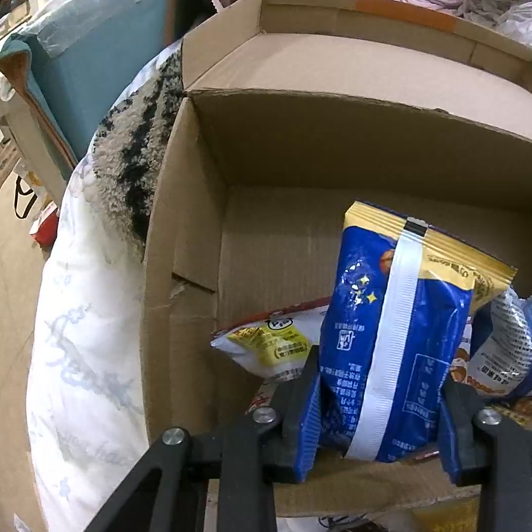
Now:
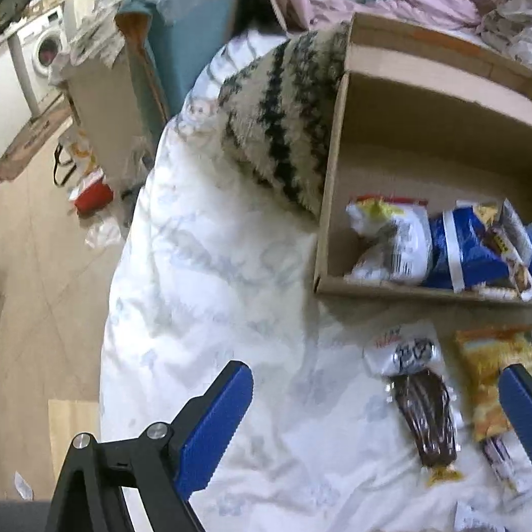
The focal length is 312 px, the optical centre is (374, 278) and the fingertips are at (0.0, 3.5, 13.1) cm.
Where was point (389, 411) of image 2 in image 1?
out of view
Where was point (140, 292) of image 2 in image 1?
[45, 409]
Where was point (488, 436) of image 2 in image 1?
out of view
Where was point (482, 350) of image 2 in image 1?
[442, 511]
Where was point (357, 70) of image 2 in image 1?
[206, 86]
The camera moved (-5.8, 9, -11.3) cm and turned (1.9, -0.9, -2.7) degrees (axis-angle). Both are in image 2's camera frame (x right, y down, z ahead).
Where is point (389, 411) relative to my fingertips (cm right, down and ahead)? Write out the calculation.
Same point in image 1: out of view, so can't triangulate
Depth: about 24.5 cm
Right of the camera: about 1.2 cm
Down from the camera: about 11.1 cm
Offset = (right, down, depth) - fingertips = (1.2, 11.1, 24.5) - (0.0, 3.5, 13.1) = (1.2, 7.6, 11.4) cm
Would closing now pinch that exact spot? no
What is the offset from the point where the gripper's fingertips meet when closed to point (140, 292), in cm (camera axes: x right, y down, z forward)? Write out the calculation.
Same point in image 1: (45, 409)
Lens distortion: too large to triangulate
Depth: about 24.4 cm
Right of the camera: about -23.2 cm
Down from the camera: about 1.4 cm
Offset = (right, down, depth) - fingertips = (-23.2, 1.4, 24.4) - (0.0, 3.5, 13.1) = (-23.2, -2.1, 11.3) cm
Would closing now pinch that exact spot? no
